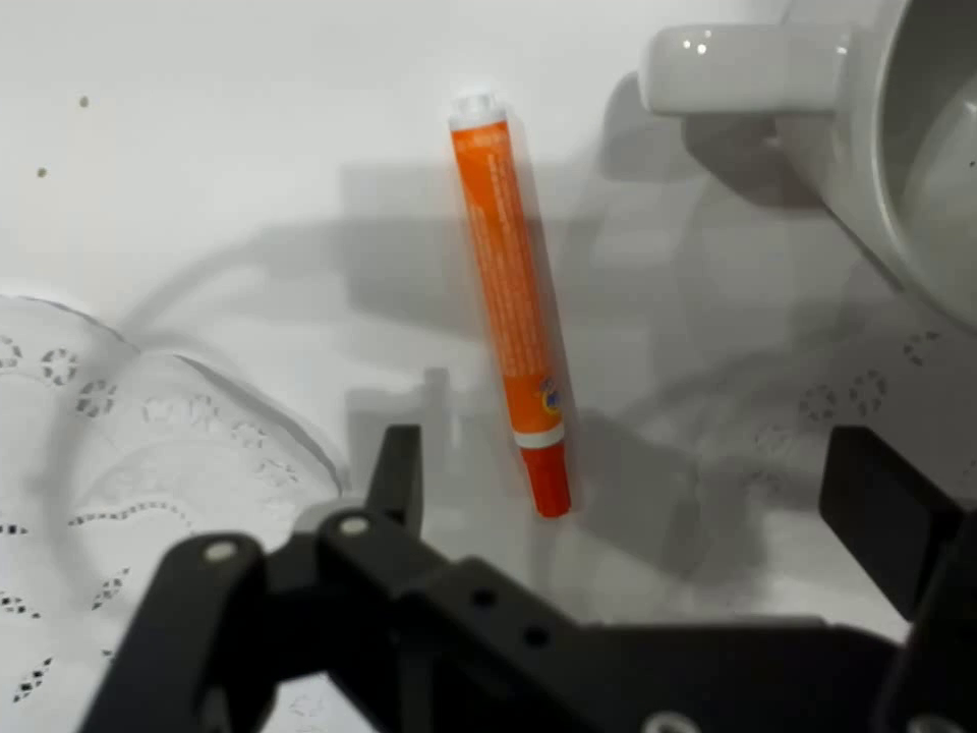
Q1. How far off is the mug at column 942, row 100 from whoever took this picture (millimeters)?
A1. 197

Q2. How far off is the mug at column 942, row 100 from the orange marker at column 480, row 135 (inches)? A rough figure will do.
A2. 5

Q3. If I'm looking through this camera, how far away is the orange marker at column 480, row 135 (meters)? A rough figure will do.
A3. 0.20

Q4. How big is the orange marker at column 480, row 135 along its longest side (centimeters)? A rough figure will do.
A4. 13

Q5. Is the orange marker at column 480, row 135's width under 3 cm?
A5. yes

